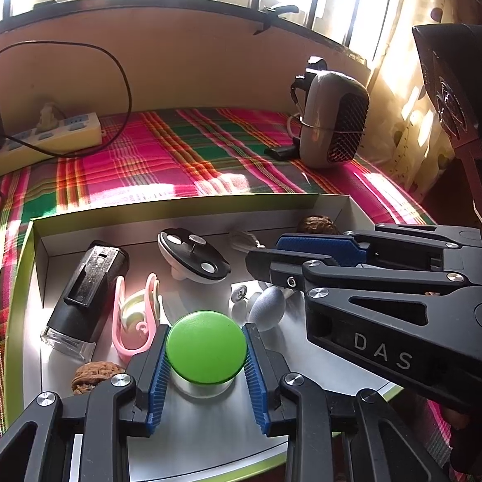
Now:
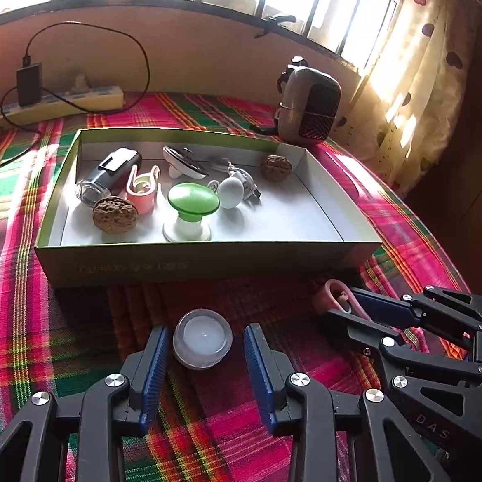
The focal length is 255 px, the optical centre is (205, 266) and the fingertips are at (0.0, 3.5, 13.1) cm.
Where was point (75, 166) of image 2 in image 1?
[36, 279]
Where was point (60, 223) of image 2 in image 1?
[33, 387]
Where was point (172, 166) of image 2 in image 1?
[174, 269]
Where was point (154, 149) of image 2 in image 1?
[147, 230]
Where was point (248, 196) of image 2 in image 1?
[288, 296]
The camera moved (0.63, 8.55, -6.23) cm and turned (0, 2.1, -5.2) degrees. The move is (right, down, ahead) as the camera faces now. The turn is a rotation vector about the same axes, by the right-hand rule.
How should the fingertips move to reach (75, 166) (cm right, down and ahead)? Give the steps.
Same point in image 1: (36, 279)
Lens distortion: too large to triangulate
Depth by eye ≈ 18.2 cm
Right of the camera ≈ -10.9 cm
Down from the camera ≈ -8.4 cm
Offset = (right, down, depth) − fingertips = (-10.9, -8.4, 18.2) − (0.0, 3.5, 13.1) = (-10.9, -11.9, 5.1) cm
Is that point where the fingertips would close? no
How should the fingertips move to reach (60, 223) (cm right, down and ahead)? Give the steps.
Same point in image 1: (33, 387)
Lens distortion: too large to triangulate
Depth by eye ≈ 14.9 cm
Right of the camera ≈ -9.7 cm
Down from the camera ≈ -2.9 cm
Offset = (right, down, depth) − fingertips = (-9.7, -2.9, 14.9) − (0.0, 3.5, 13.1) = (-9.7, -6.4, 1.8) cm
Is that point where the fingertips would close? no
